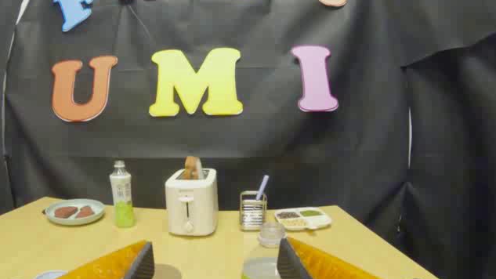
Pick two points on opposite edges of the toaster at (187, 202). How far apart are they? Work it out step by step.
Physical span ≈ 12.6 cm
Opposite edges: (166, 203), (217, 201)
Apparent span = √((217 - 166)² + (203 - 201)²) = 51 px
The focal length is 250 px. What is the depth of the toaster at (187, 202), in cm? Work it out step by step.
Distance = focal length × physical span / apparent span = 250 × 12.6 / 51 = 61.8 cm
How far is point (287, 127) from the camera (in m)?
0.871
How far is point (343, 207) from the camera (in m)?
0.861
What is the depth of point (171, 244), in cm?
54.8
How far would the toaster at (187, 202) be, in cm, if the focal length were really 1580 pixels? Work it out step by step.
Distance = focal length × physical span / apparent span = 1580 × 12.6 / 51 = 390.4 cm
